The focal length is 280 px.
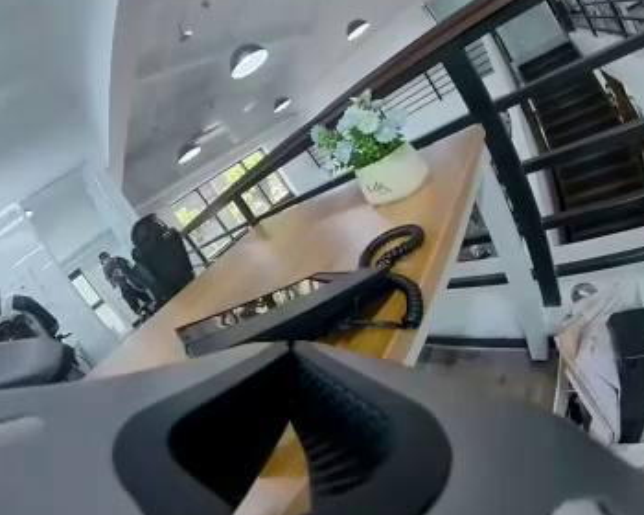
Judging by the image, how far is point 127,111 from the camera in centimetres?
187.5

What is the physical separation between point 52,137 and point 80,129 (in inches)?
13.16

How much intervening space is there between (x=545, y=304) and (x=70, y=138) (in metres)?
4.11

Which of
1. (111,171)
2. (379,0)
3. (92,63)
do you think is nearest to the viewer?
(92,63)

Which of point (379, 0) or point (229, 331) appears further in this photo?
point (379, 0)

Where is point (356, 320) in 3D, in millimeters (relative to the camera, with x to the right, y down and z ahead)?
(30, 56, 247)

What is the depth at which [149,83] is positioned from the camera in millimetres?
2916

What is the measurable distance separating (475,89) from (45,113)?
12.835 ft

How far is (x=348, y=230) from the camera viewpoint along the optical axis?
0.50 meters

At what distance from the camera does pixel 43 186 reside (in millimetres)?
2099

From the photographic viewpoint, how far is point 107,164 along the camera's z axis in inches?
100.84

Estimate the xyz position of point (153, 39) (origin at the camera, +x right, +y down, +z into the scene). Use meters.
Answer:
(-1.971, -2.527, 2.299)

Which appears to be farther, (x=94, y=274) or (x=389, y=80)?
(x=94, y=274)

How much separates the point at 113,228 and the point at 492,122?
12.022ft

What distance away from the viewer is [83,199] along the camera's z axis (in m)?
2.50

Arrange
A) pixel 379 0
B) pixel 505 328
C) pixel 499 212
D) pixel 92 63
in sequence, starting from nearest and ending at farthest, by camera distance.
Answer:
pixel 499 212, pixel 505 328, pixel 92 63, pixel 379 0

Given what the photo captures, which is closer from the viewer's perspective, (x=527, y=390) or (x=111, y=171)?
(x=527, y=390)

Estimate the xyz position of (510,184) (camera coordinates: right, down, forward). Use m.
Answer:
(0.495, -0.172, 0.645)

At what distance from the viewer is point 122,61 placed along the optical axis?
1.28 m

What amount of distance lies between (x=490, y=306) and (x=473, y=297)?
7.2 centimetres

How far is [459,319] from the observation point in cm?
103.0

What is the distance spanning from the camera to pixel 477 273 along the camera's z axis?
98.6 cm

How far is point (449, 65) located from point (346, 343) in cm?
64.7
